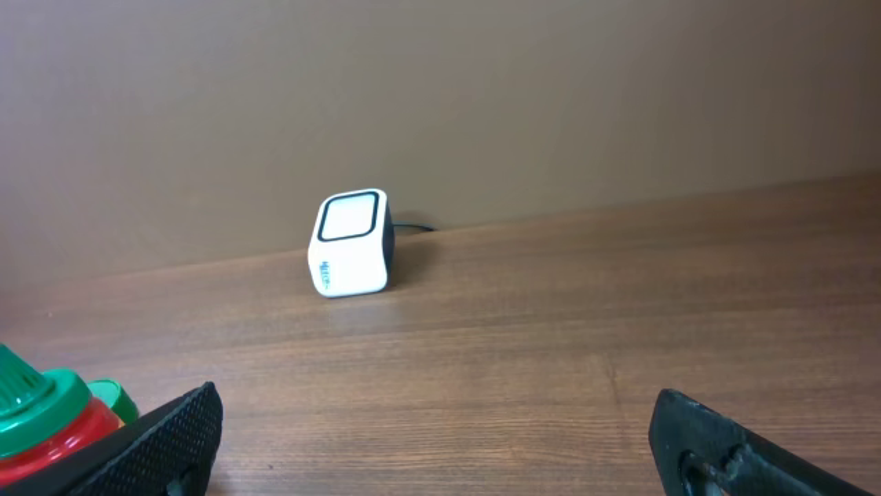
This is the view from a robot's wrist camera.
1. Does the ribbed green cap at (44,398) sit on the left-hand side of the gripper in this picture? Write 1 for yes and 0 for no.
1
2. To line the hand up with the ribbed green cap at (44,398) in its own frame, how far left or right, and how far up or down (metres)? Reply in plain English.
The alignment correction needed for the ribbed green cap at (44,398) in the gripper's frame is 0.226m left and 0.114m down.
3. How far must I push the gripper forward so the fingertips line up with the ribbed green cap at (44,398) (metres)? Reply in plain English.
The approach-axis offset between the TCP and the ribbed green cap at (44,398) is 0.121m.
